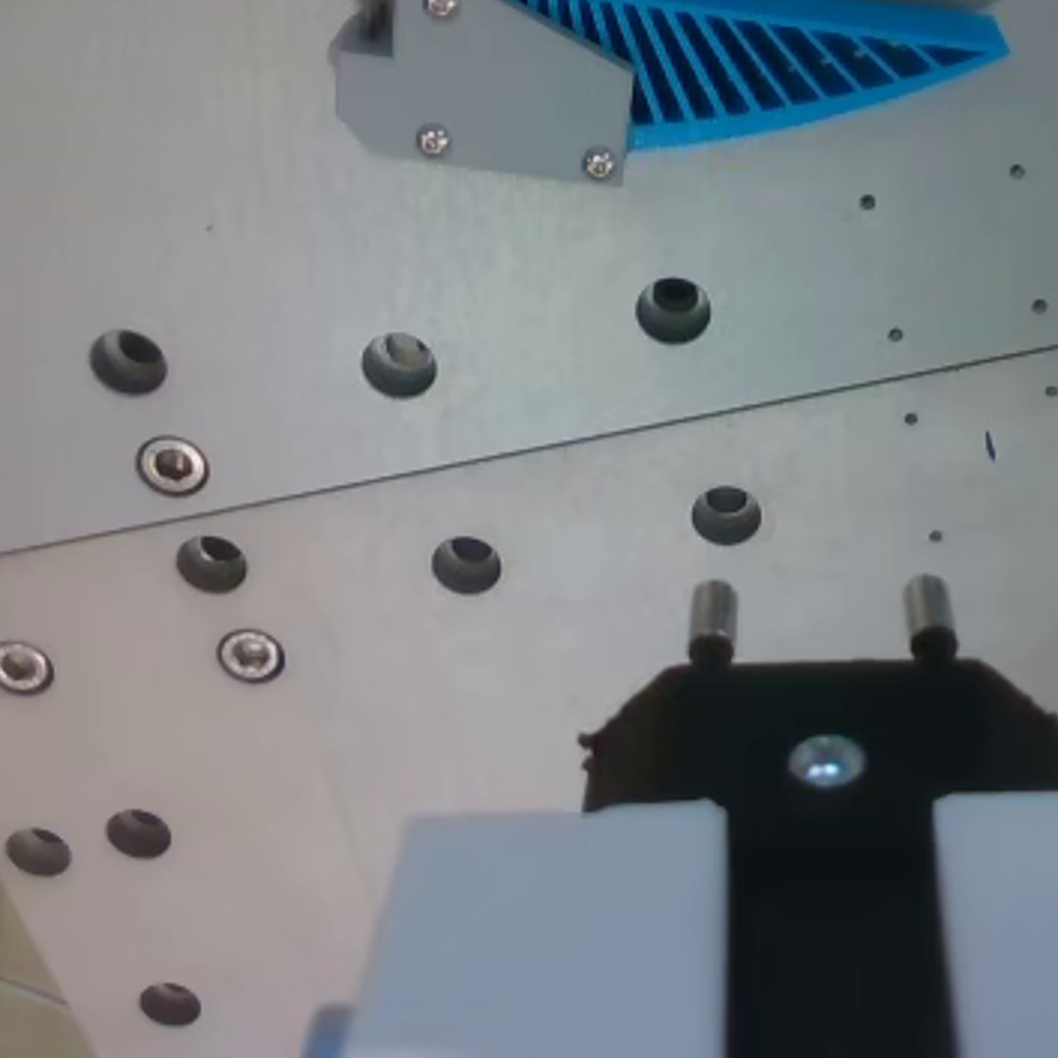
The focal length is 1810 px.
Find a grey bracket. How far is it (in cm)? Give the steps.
Position in the image: (475, 88)
Opposite edges: (330, 51), (629, 95)
Size in pixels = √((629 − 330)² + (95 − 51)²) = 302 px
Actual size ≈ 6.2 cm
Distance from the camera = focal length × actual size / size in pixels = 1810 × 6.2 / 302 = 37.2 cm
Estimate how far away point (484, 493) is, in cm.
47.4
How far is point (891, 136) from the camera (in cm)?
43.0
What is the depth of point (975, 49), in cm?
38.8
